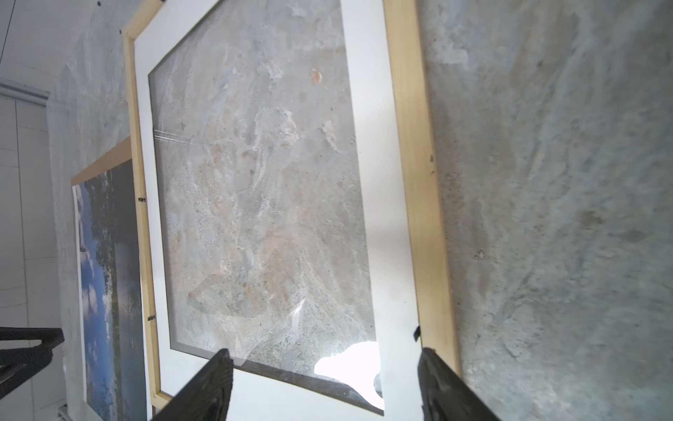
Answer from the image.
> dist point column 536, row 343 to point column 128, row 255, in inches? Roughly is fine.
18
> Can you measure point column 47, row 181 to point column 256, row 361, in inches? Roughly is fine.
31
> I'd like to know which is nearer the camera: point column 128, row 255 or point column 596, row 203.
point column 596, row 203
